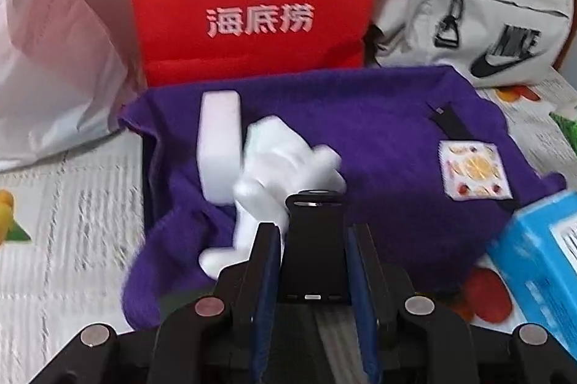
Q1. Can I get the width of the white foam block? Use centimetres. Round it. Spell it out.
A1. Three centimetres

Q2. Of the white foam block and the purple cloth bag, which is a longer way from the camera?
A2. The purple cloth bag

